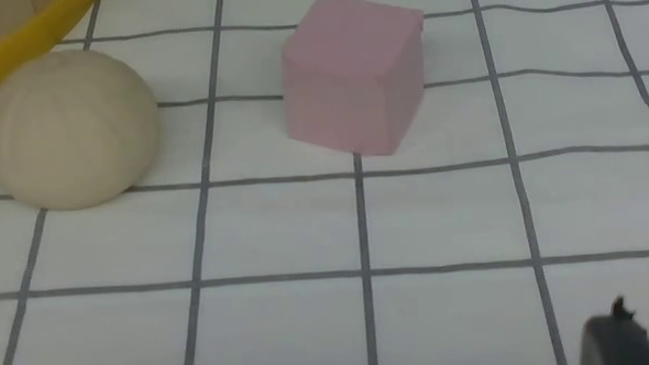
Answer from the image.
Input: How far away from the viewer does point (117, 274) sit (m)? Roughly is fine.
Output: 0.28 m
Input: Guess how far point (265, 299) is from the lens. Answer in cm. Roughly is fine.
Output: 27 cm
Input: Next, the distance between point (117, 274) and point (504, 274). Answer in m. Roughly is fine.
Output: 0.11 m
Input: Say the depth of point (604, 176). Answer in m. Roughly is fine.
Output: 0.29 m
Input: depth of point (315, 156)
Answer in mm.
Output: 310 mm
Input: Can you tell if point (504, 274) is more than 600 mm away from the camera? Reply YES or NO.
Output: NO
